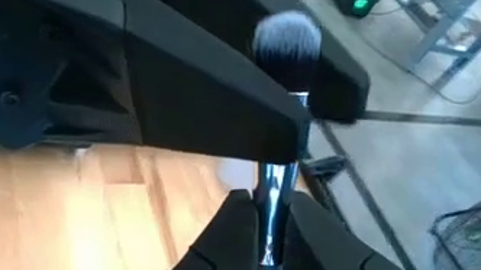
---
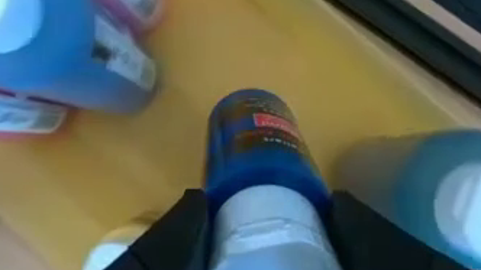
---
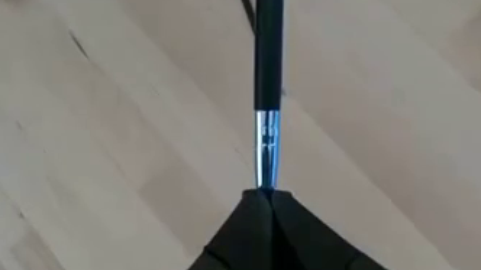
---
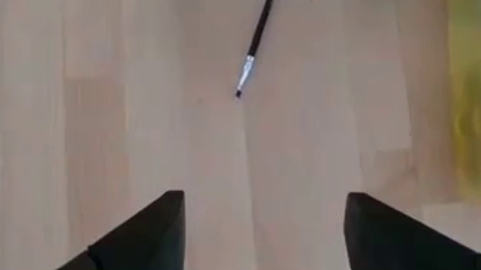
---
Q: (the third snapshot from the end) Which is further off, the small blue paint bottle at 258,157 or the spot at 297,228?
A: small blue paint bottle at 258,157
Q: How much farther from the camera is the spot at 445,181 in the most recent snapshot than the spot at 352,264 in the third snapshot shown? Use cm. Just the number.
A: 32.5
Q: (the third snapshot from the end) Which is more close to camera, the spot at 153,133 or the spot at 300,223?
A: spot at 300,223
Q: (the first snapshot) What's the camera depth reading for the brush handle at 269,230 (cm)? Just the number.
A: 9.6
